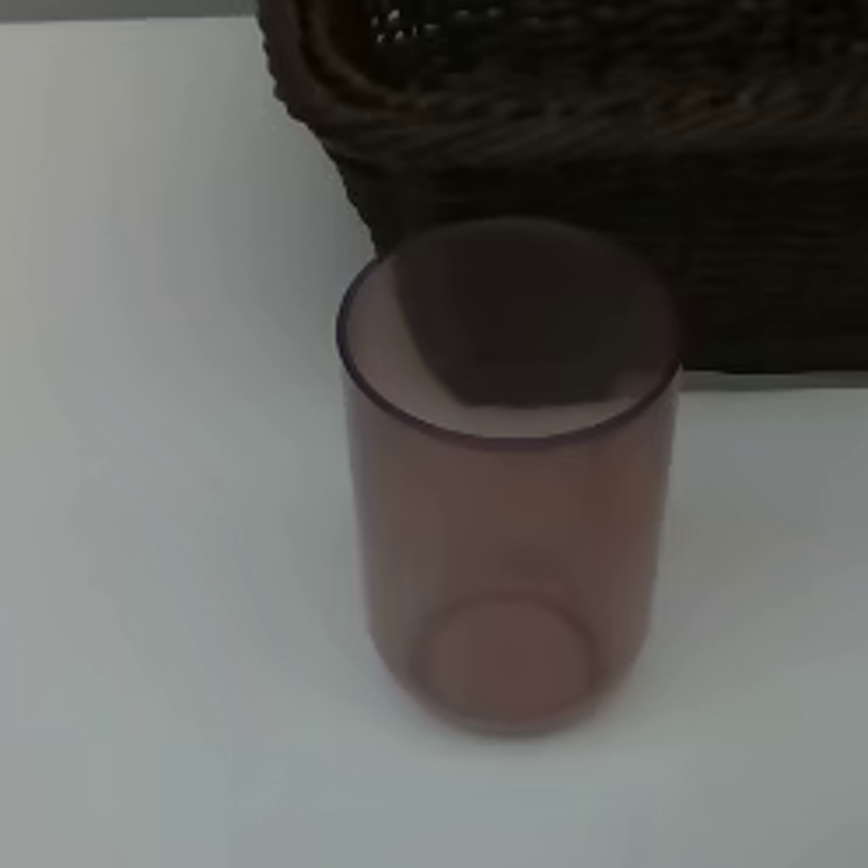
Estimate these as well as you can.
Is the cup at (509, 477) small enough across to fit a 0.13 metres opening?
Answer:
yep
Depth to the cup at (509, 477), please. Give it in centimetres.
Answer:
~40.3 centimetres
